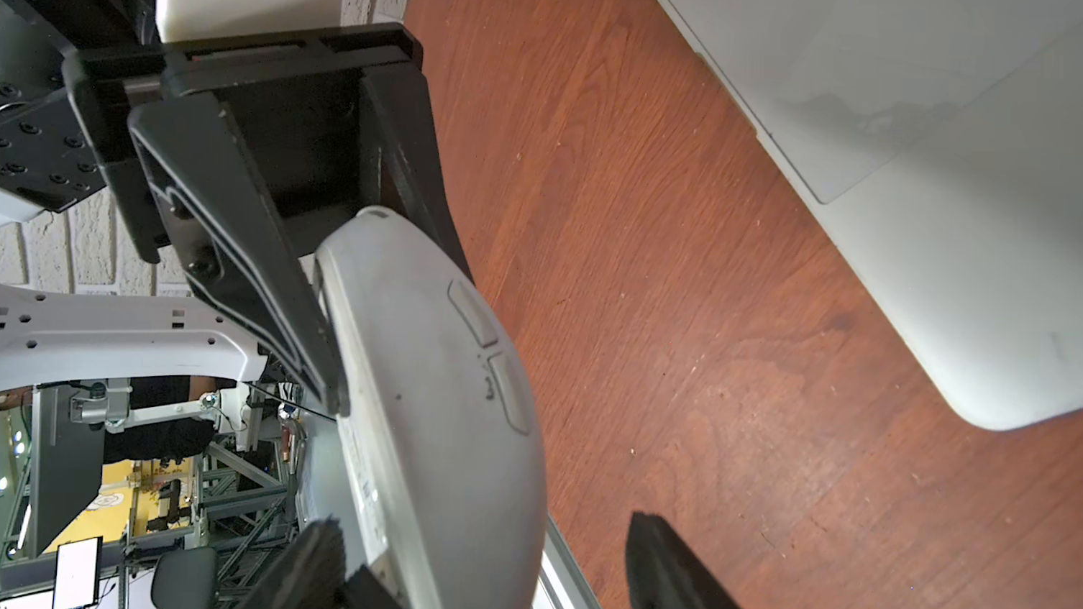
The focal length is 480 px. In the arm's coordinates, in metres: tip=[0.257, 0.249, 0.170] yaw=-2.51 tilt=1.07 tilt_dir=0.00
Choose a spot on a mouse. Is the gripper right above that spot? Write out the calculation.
Mouse: at (433, 408)
Where the gripper would land: (491, 548)
Offset right in the image: about -0.001 m
Offset up in the image: about 0.027 m
Image right, in the arm's axes = (cos(yaw), sin(yaw)) = (cos(-2.51), sin(-2.51)) = (-0.807, -0.590)
Image up, in the arm's axes = (-sin(yaw), cos(yaw)) = (0.590, -0.807)
Move = offset right * image right + offset up * image up = -0.001 * (-0.807, -0.590) + 0.027 * (0.590, -0.807) = (0.017, -0.021) m
New position = tip + move = (0.257, 0.249) + (0.017, -0.021) = (0.274, 0.228) m
Length of the move = sqrt(0.017^2 + (-0.021)^2) = 0.027 m
Lined up (within 0.02 m)? 0.027 >= 0.02, so no
